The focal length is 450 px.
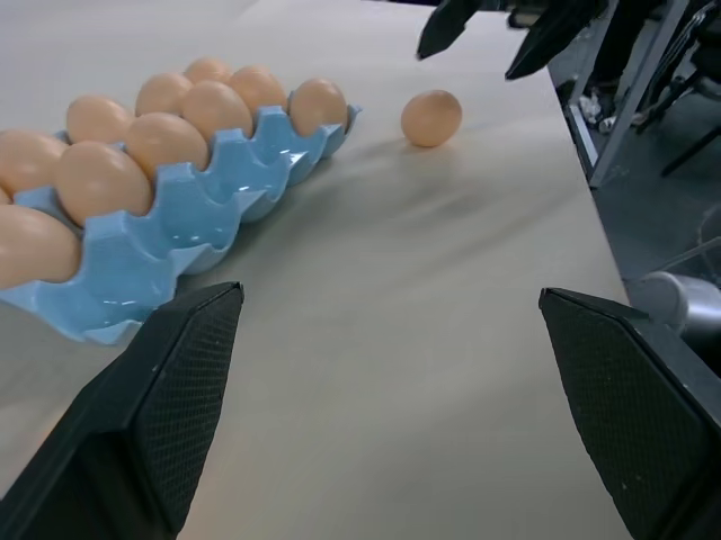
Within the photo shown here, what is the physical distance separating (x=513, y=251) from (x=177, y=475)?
7.88 inches

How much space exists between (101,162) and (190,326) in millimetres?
180

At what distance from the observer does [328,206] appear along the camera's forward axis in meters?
0.259

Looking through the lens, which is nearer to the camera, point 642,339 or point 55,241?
point 642,339

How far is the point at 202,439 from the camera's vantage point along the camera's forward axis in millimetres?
77

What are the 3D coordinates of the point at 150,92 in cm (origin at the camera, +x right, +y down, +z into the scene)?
(-12.1, -10.4, 25.8)

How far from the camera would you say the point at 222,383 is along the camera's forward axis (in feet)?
0.295

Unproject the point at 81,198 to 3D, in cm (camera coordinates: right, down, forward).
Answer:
(-12.9, -3.4, 20.7)

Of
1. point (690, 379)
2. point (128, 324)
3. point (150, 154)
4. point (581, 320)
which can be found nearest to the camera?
point (690, 379)

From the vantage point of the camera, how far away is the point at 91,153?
21.2 centimetres

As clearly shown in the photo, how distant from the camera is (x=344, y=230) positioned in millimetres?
241

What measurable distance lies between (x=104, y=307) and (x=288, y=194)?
0.125m

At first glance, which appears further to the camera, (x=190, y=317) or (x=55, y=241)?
(x=55, y=241)

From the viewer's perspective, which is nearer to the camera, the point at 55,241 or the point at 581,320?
the point at 581,320

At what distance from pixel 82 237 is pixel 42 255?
0.027m

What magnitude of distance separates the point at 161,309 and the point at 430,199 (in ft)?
0.684

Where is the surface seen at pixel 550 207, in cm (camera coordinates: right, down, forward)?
(11.3, -3.8, 26.1)

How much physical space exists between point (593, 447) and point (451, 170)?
23.3 centimetres

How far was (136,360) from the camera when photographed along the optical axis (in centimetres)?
6.4

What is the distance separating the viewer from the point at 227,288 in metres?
0.093

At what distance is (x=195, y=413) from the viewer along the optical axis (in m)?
0.073

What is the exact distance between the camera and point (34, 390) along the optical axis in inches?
6.78

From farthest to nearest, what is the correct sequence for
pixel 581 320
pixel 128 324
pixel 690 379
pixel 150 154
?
pixel 150 154
pixel 128 324
pixel 581 320
pixel 690 379
